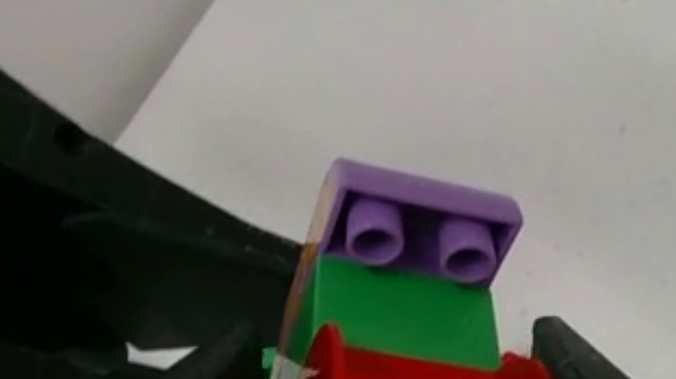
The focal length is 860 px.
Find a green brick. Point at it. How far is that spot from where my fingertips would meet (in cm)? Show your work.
Where the fingertips would meet: pixel (396, 338), depth ≈ 14.9 cm
Green brick: pixel (395, 312), depth ≈ 14.1 cm
Forward = object depth - fingertip depth = 14.1 - 14.9 = -0.8 cm
Right of the fingertips ≈ 0.0 cm
Down from the fingertips ≈ -0.5 cm
Straight-line distance = sqrt(forward^2 + right^2 + down^2) = sqrt((-0.8)^2 + 0.0^2 + (-0.5)^2) = 0.9 cm
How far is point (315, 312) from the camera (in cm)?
13.7
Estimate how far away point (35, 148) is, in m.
0.17
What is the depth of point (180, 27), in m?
0.78
